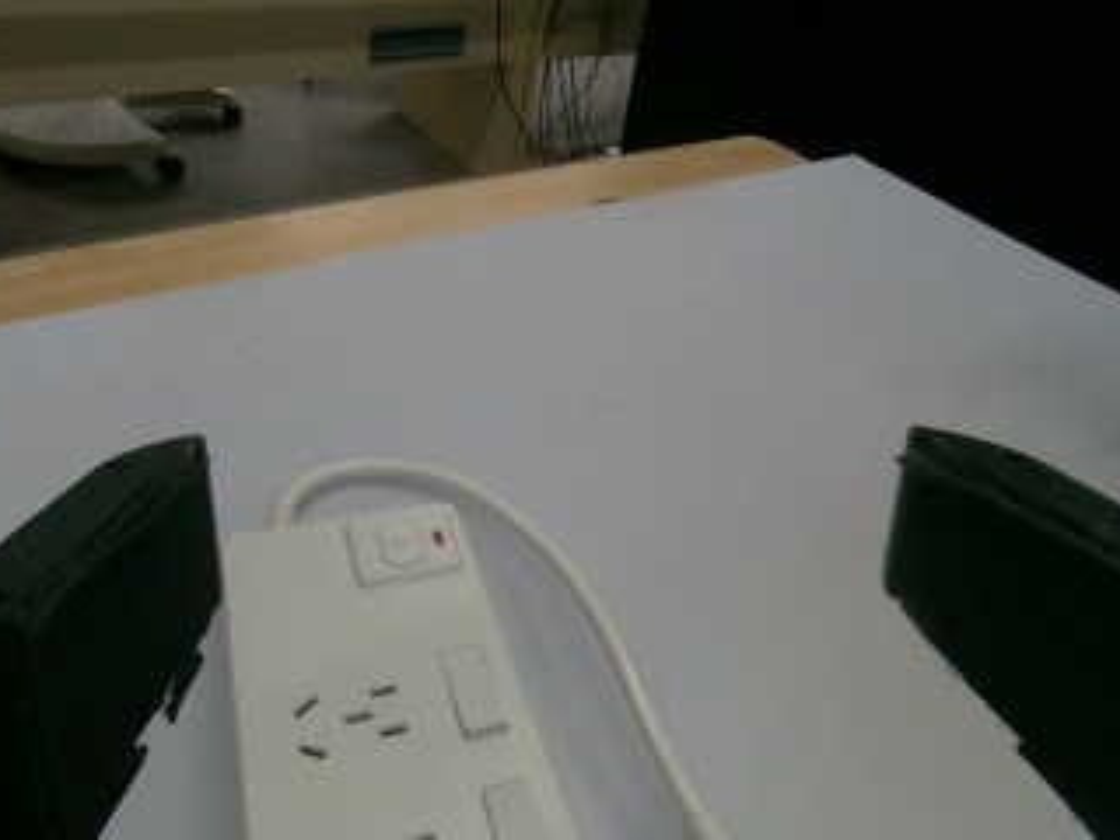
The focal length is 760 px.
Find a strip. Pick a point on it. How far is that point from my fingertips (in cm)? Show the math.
Where the fingertips would meet: pixel (541, 464), depth ≈ 11.2 cm
Strip: pixel (397, 684), depth ≈ 22.9 cm
Ahead = object depth - fingertip depth = 22.9 - 11.2 = 11.7 cm
Right of the fingertips ≈ -3.2 cm
Down from the fingertips ≈ 7.4 cm
Total distance = sqrt(ahead^2 + right^2 + down^2) = sqrt(11.7^2 + (-3.2)^2 + 7.4^2) = 14.2 cm
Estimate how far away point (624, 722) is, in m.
0.253
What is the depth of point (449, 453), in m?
0.339
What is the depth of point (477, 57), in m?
1.586
